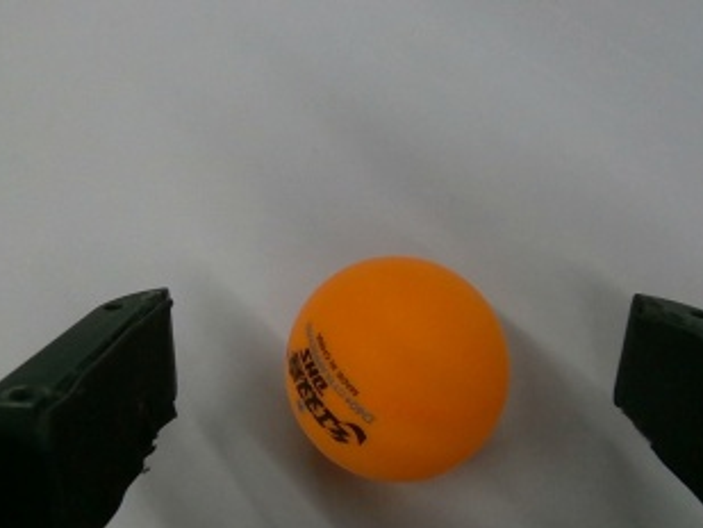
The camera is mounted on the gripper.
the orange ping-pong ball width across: 37 mm.
